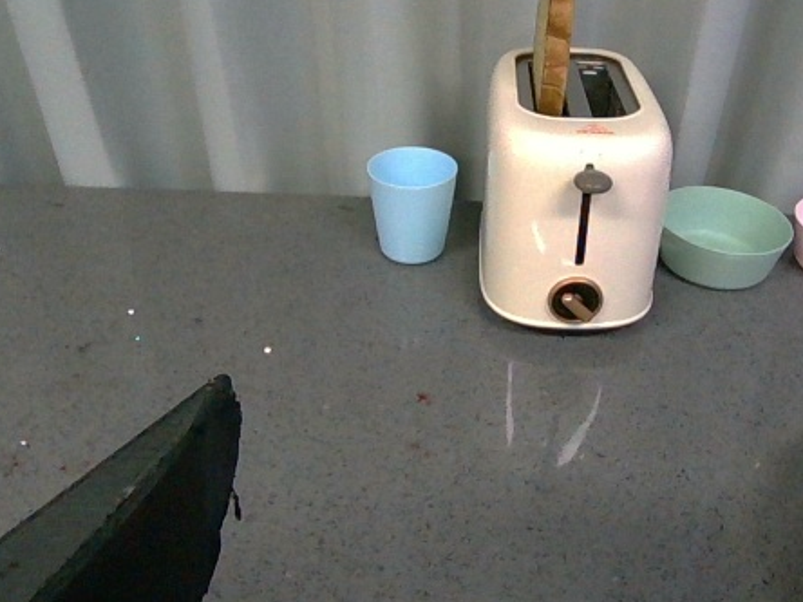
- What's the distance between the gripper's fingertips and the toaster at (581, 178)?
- 0.382 m
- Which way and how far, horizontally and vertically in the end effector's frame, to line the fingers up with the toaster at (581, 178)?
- right 0.065 m, down 0.125 m
